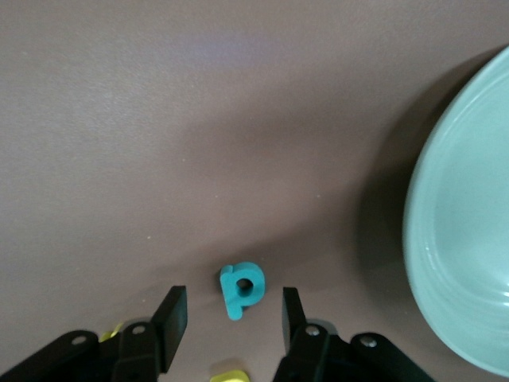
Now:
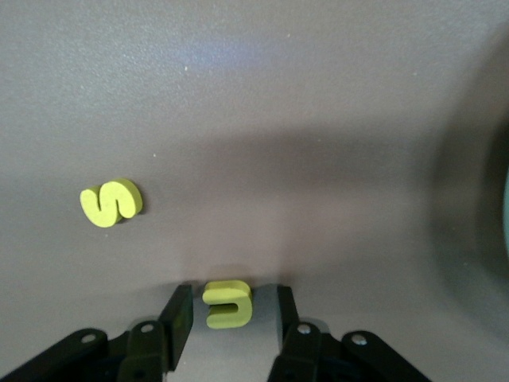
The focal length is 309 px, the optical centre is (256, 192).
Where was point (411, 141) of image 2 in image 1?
[332, 240]
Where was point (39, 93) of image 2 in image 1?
[45, 279]
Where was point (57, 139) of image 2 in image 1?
[68, 307]
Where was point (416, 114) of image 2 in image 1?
[330, 221]
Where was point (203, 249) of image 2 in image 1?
[200, 355]
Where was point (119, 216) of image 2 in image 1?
hidden
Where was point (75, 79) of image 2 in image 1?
[69, 264]
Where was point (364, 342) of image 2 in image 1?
on the gripper
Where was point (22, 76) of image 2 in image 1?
[30, 271]
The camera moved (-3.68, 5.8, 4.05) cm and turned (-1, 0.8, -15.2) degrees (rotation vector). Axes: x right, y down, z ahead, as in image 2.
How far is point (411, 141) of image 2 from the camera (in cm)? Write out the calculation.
Match in image 1: (332, 240)
Lens distortion: small
Corrected for the turn = (332, 240) rotated by (1, -0.8, 15.2) degrees = (313, 252)
Disparity in y = 252 - 141 = 111 px
Pixels from centre = 252 - 192 = 60 px
Depth = (focal length * move down - pixels from centre * move ahead) / disparity = (309 * 5.8 - 60 * 4.05) / 111 = (1792.2 - 243) / 111 = 1549.2 / 111 = 14.0 cm
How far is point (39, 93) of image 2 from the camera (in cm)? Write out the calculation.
Match in image 1: (45, 279)
Lens distortion: small
Corrected for the turn = (45, 279) rotated by (1, -0.8, 15.2) degrees = (24, 215)
Disparity in y = 215 - 93 = 122 px
Pixels from centre = 215 - 192 = 23 px
Depth = (focal length * move down - pixels from centre * move ahead) / disparity = (309 * 5.8 - 23 * 4.05) / 122 = (1792.2 - 93.15) / 122 = 1699.05 / 122 = 13.9 cm
